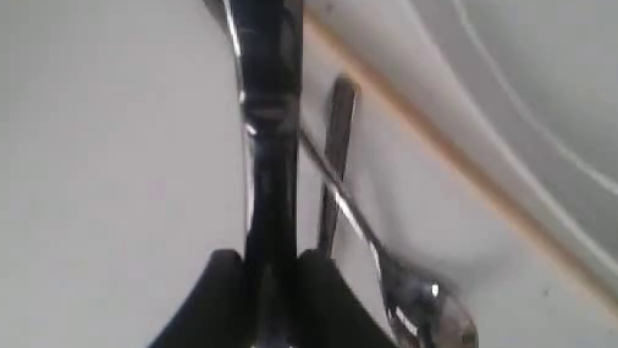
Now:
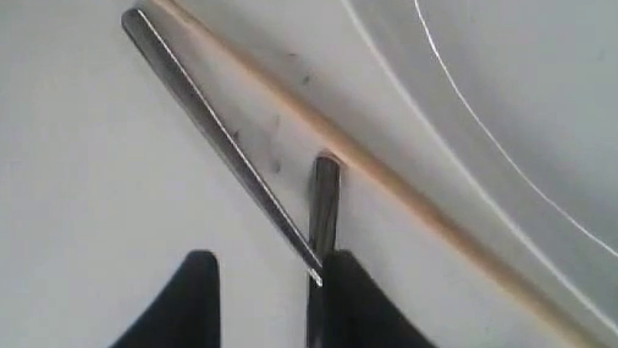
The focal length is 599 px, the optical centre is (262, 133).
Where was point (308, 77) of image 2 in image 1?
[331, 5]
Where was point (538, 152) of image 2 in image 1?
[538, 84]
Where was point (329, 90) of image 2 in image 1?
[351, 19]
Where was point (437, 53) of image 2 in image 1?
out of view
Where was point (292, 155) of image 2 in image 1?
[314, 75]
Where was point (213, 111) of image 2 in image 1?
hidden
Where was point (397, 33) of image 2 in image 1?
out of view
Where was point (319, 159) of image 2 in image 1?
[338, 80]
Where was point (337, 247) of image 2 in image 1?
[349, 163]
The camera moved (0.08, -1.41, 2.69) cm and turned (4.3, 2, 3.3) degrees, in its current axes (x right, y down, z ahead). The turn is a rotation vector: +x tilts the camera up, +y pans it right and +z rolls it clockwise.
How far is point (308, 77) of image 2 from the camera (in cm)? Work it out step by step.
Same point in image 1: (331, 5)
Lens distortion: small
Without the rotation = (331, 5) rotated by (-4.3, -2, -3.3) degrees = (303, 49)
Parallax in y = 49 - 77 = -28 px
Pixels from centre = 49 - 133 = -84 px
Depth = (focal length · move down - pixels from centre · move ahead) / parallax = (599 · (-1.41) - (-84) · 2.69) / (-28) = (-844.59 - (-225.96)) / (-28) = -618.63 / (-28) = 22.1 cm
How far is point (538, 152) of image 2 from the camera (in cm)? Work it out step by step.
Same point in image 1: (538, 84)
Lens distortion: small
Without the rotation = (538, 84) rotated by (-4.3, -2, -3.3) degrees = (510, 115)
Parallax in y = 115 - 152 = -37 px
Pixels from centre = 115 - 133 = -18 px
Depth = (focal length · move down - pixels from centre · move ahead) / parallax = (599 · (-1.41) - (-18) · 2.69) / (-37) = (-844.59 - (-48.42)) / (-37) = -796.17 / (-37) = 21.5 cm
